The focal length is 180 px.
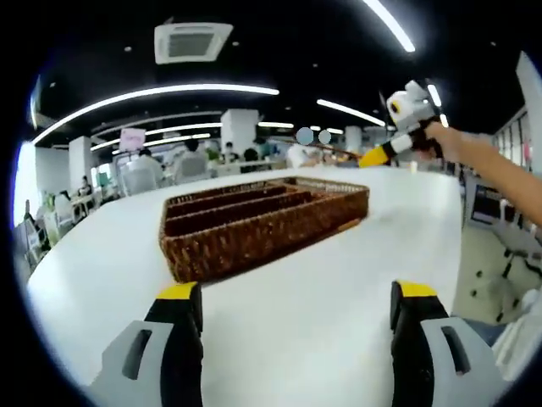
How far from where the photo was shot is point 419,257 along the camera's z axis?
0.567 feet

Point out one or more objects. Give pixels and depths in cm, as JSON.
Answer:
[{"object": "brown wicker tray", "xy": [254, 246], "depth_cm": 19.4}, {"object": "white table", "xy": [339, 254], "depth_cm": 20.4}]

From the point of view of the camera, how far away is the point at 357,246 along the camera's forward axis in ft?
0.72

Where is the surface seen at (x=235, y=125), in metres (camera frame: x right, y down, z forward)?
(-1.243, -1.982, 3.843)

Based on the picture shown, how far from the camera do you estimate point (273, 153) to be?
12.141 ft

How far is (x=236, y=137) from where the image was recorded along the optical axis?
391.0 centimetres

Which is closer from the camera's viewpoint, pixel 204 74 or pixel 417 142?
pixel 417 142

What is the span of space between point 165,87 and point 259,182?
151.75 inches

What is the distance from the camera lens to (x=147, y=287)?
0.14 meters

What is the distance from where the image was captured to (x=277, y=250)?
0.21 m

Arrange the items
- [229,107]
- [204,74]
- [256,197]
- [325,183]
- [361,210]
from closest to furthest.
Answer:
[361,210]
[256,197]
[325,183]
[204,74]
[229,107]

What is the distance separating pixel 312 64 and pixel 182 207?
140.38 inches

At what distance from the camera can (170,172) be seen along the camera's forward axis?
2.04m

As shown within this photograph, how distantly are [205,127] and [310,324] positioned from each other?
5536 mm

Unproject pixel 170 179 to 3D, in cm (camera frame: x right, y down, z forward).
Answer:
(-155.2, -39.1, 198.7)

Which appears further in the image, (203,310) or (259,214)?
(259,214)

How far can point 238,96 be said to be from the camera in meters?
3.66

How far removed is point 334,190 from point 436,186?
0.64 meters
